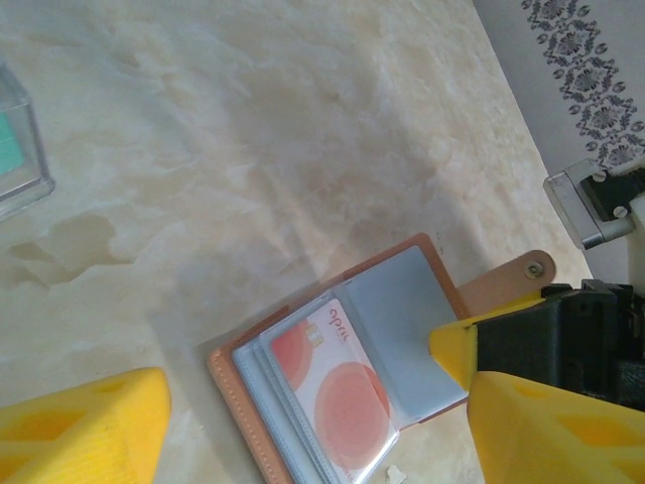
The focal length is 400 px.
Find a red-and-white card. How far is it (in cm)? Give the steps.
Pixel: (320, 357)
Edges: (302, 321), (375, 461)
Span in the image = √((375 − 302)² + (461 − 321)²) = 158 px
True span ≈ 8.7 cm
Depth = focal length × true span ÷ span in the image = 400 × 8.7 ÷ 158 = 22.0 cm
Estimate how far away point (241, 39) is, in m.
0.268
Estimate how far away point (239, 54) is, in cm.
26.3
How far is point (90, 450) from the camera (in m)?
0.064
